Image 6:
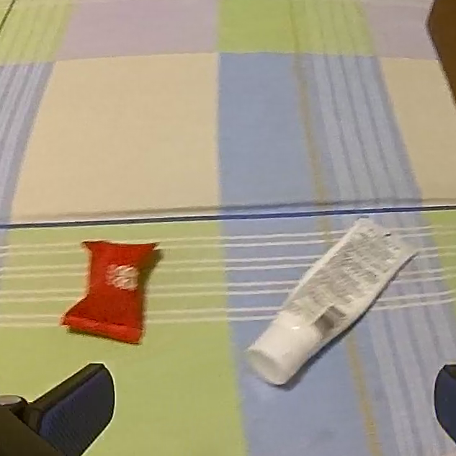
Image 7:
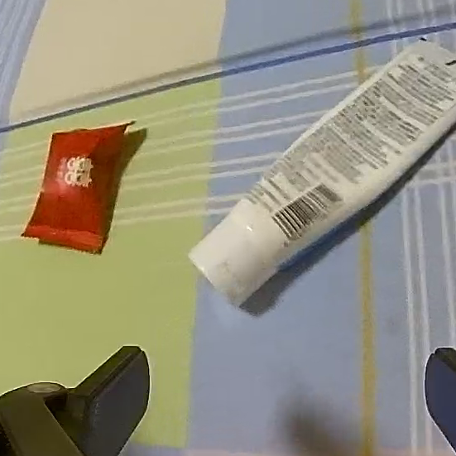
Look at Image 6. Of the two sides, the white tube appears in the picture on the right.
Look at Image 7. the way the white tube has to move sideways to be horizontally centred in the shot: left.
